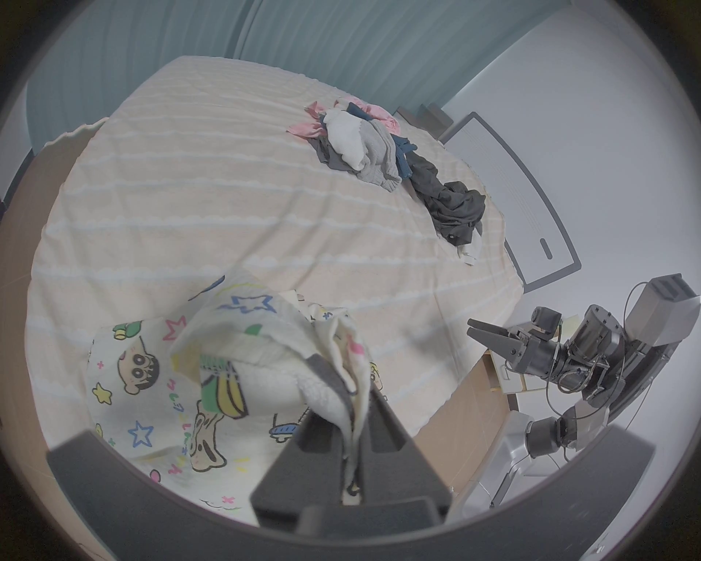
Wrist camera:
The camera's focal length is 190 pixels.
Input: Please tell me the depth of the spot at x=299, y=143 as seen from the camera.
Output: 15 inches.
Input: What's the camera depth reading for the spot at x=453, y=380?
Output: 14 inches.
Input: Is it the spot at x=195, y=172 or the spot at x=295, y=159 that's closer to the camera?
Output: The spot at x=195, y=172.
